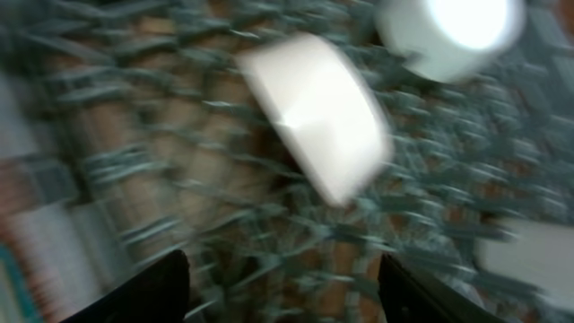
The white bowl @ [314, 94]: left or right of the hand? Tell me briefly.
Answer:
I'd say right.
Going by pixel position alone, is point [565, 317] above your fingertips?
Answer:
No.
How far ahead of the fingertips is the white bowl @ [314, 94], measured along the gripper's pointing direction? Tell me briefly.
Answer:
10.8 cm from the fingertips.
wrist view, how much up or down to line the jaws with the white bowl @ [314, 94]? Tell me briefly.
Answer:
Approximately 3.3 cm up.
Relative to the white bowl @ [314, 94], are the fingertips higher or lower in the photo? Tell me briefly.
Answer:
The fingertips are lower in the photo.
